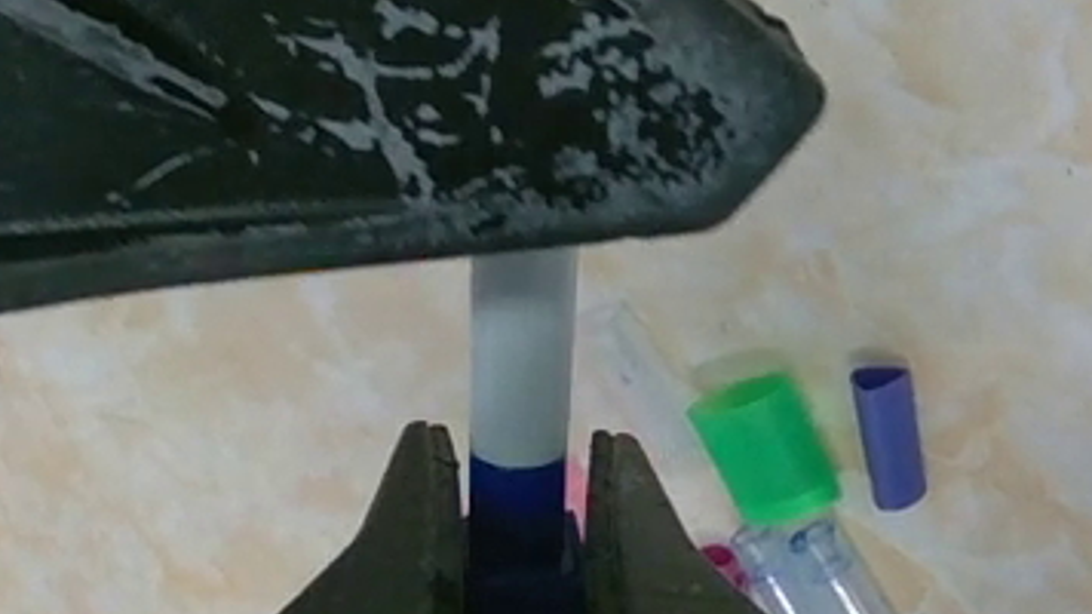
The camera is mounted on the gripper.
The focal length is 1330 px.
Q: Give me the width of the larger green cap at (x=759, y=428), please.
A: 2.4 centimeters.
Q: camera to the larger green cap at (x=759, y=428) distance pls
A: 29.3 centimeters.
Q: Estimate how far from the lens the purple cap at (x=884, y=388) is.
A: 27.8 centimeters.
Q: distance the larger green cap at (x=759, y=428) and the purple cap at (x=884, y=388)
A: 3.0 centimeters.
